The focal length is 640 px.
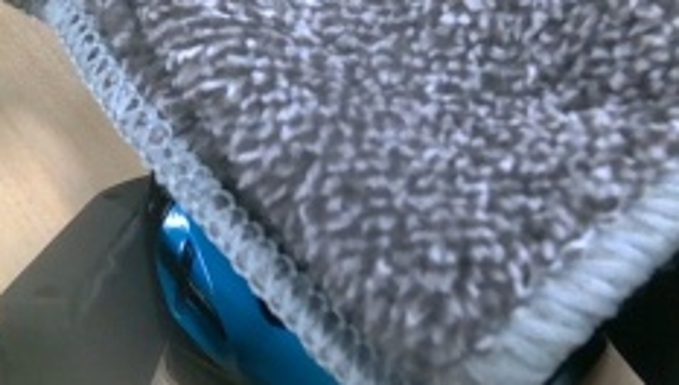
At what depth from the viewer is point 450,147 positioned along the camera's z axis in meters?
0.06

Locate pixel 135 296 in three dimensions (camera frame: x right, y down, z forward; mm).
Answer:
(-27, 14, 84)

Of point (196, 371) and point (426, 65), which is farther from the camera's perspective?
point (196, 371)

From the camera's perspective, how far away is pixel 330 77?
6.9cm

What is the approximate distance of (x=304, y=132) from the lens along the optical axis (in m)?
0.07

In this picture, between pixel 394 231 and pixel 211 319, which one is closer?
pixel 394 231

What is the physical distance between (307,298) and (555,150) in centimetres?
2.9

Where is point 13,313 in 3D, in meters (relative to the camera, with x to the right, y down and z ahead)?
(-0.036, 0.013, 0.069)

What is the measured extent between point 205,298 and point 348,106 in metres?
0.04

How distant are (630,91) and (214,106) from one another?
0.139ft

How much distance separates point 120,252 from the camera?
0.08 m

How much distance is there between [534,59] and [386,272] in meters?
0.03

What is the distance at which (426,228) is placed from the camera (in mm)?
65

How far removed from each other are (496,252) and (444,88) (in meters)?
0.02

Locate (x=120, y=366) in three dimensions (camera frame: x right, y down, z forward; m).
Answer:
(-0.028, 0.022, 0.082)

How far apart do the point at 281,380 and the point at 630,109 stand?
2.11 inches

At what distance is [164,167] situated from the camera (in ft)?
0.23

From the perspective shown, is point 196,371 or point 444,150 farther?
point 196,371

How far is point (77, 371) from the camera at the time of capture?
0.227 ft

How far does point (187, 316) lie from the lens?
86mm

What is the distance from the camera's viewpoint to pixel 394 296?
0.203 ft
